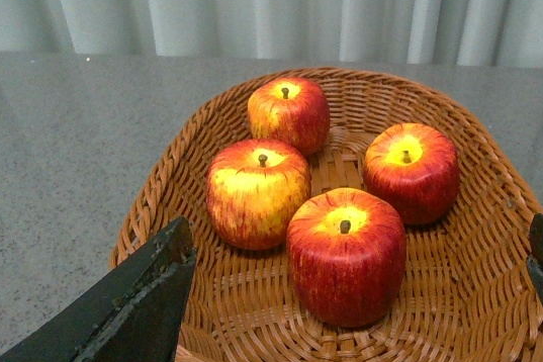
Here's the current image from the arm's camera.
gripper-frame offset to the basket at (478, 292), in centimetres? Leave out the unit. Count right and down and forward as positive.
[8.4, 12.4, 7.7]
